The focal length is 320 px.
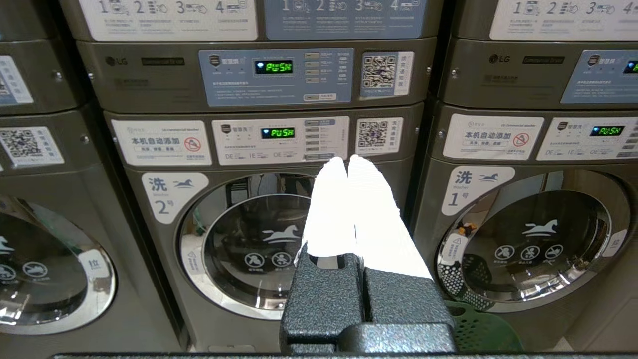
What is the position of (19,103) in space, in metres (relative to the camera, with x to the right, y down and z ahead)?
(-0.571, -0.146, 0.611)

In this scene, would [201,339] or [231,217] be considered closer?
[231,217]

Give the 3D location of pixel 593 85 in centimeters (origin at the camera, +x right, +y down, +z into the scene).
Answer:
(53.8, -18.8, 63.8)

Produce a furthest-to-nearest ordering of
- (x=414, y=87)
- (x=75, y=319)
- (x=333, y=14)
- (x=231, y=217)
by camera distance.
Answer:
(x=75, y=319) → (x=231, y=217) → (x=414, y=87) → (x=333, y=14)

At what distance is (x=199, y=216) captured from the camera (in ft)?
2.60

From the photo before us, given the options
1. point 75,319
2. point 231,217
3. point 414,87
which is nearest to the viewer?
point 414,87

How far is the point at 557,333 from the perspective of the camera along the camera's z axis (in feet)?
3.90

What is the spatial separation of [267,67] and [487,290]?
914 mm

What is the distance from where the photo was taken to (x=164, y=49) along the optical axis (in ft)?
1.86

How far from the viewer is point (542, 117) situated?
0.68 metres

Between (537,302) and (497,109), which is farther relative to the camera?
(537,302)

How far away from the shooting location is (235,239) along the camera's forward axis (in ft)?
2.79

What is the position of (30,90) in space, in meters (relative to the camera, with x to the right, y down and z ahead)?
(-0.544, -0.169, 0.602)

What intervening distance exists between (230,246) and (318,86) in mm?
485

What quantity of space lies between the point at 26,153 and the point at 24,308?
562mm

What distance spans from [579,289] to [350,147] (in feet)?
3.03

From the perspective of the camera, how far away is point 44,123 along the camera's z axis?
0.64 meters

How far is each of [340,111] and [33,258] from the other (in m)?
0.87

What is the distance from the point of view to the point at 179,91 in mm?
611

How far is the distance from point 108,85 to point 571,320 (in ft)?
5.10

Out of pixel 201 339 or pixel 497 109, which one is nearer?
pixel 497 109

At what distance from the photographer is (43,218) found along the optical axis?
2.505 ft

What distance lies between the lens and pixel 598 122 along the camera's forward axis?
2.246 ft
